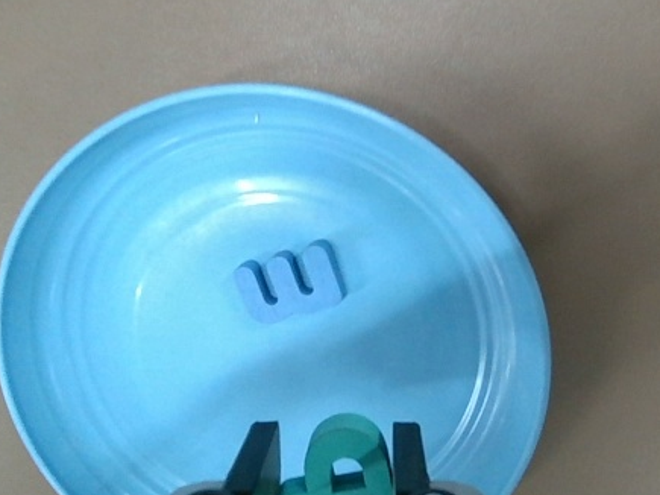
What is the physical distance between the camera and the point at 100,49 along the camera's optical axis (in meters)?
0.213

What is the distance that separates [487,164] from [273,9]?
9.2 cm

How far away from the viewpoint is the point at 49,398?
0.233 metres

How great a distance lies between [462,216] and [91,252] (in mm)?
136

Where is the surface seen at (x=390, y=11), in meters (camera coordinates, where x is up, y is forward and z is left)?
(0.081, 0.197, -0.021)

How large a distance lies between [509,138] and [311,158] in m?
0.070

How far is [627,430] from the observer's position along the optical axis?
22.6 centimetres

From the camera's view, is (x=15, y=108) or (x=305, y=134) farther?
(x=15, y=108)

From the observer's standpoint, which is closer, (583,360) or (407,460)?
(407,460)

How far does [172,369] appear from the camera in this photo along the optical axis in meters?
0.236

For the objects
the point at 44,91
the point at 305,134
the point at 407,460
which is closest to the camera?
the point at 407,460

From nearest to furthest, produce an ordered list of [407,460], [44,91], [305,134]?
[407,460], [305,134], [44,91]

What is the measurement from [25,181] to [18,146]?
0.013 m

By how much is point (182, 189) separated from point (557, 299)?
0.473 ft

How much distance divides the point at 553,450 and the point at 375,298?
9.7cm

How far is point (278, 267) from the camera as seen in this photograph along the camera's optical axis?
0.216 metres

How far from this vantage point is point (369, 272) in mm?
215

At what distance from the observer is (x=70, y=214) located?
0.215 m

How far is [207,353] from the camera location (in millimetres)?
232

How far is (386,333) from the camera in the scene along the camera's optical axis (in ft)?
0.722

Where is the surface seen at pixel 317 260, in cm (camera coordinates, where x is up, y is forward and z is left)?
(-0.5, 21.3, 0.4)

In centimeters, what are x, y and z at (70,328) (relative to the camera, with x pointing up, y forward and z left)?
(-3.1, 23.2, 9.9)
